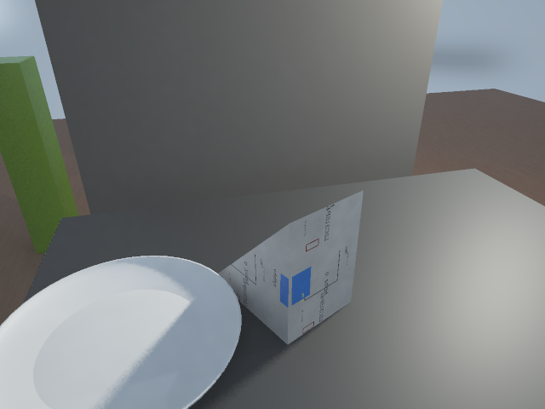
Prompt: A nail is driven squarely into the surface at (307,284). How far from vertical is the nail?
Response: 90°

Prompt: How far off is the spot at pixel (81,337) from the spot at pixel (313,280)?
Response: 0.265 m

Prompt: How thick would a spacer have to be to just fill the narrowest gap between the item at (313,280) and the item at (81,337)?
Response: 0.007 m

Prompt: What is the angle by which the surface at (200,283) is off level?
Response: 26°

